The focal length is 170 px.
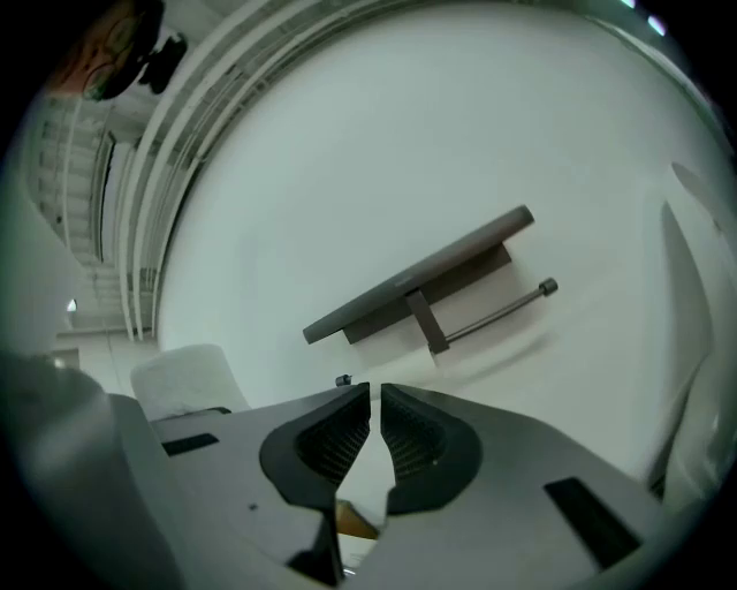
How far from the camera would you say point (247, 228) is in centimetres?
44.5

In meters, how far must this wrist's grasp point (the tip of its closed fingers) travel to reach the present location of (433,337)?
0.104

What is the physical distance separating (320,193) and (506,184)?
0.348m

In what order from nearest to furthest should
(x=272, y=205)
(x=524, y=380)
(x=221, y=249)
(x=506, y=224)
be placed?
(x=506, y=224) → (x=524, y=380) → (x=272, y=205) → (x=221, y=249)

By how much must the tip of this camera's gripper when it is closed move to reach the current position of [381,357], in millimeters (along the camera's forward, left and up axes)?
(176, -25, -48)

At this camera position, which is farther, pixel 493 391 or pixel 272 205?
pixel 272 205

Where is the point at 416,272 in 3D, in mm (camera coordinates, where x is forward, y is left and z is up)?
(169, -45, 24)

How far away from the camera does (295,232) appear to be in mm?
355

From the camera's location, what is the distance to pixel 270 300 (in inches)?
15.05

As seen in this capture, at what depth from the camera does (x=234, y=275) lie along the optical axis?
0.467 metres

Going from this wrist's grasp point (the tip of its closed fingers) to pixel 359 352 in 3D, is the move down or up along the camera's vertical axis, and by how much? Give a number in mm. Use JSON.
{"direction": "down", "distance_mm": 43}

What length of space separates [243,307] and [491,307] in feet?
1.912

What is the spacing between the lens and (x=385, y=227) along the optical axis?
11.01 inches

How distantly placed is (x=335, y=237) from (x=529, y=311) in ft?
1.124

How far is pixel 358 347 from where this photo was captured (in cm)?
29.7

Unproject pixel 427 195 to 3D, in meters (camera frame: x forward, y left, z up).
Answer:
(0.254, -0.092, 0.166)

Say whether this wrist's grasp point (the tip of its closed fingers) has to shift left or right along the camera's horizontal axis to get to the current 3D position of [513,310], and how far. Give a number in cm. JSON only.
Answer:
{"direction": "right", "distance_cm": 15.8}

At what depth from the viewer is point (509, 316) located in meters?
0.212

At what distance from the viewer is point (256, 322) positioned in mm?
409

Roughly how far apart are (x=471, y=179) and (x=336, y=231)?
252 millimetres

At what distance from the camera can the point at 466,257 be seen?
0.508 feet

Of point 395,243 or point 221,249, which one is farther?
point 221,249

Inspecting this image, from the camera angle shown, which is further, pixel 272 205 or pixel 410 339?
pixel 272 205

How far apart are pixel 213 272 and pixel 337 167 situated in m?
0.636

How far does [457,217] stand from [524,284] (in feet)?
0.462

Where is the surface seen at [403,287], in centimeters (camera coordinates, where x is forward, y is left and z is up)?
(17.4, -3.3, 1.0)

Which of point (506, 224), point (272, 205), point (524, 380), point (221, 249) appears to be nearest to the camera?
point (506, 224)
